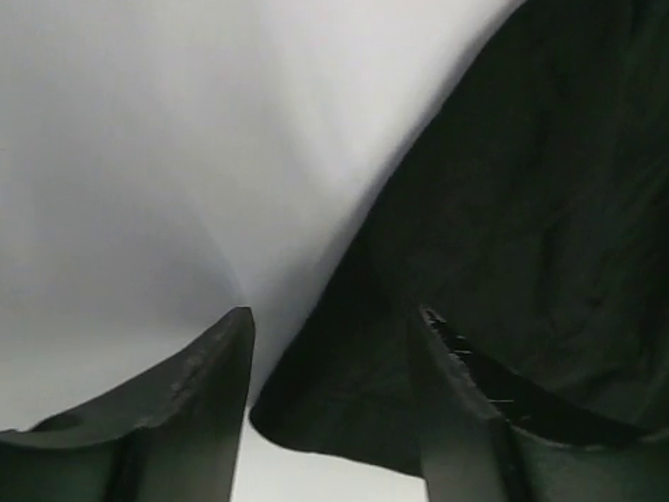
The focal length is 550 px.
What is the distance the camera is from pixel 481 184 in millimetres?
175

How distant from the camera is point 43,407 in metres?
0.141

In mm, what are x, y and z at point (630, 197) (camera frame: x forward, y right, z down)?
(211, 112, -20)

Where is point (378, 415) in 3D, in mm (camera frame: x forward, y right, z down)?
(184, 14, 54)

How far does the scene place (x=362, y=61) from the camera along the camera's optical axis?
0.494ft

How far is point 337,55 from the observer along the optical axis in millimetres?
147

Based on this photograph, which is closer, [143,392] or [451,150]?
[143,392]

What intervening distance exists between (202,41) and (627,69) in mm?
136

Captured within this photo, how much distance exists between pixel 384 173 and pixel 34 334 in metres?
0.102

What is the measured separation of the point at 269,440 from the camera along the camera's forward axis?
16.7 centimetres

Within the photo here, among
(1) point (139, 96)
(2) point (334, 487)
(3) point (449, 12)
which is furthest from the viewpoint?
(2) point (334, 487)

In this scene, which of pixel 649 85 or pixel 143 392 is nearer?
pixel 143 392

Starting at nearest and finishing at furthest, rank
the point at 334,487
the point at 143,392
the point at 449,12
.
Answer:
1. the point at 143,392
2. the point at 449,12
3. the point at 334,487

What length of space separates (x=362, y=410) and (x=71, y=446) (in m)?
0.139

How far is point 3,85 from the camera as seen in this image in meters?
0.117

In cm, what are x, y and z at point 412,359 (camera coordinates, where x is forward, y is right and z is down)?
(14.1, 2.0, 2.7)

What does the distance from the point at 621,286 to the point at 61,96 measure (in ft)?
0.689

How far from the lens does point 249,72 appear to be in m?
0.139

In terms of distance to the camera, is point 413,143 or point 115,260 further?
point 413,143

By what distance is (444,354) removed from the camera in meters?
0.107

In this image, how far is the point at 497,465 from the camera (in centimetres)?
6.9

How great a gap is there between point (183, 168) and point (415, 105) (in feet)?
0.225
